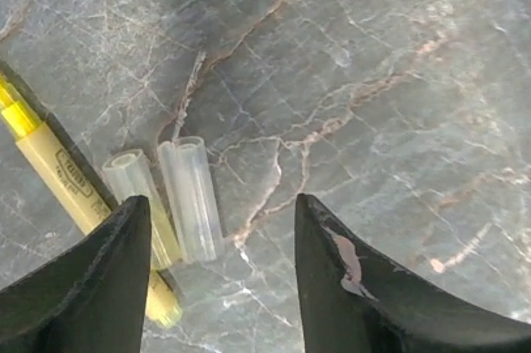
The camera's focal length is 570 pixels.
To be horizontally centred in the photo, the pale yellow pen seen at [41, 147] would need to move right.
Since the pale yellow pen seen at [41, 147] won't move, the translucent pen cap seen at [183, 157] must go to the left in the image to meet it.
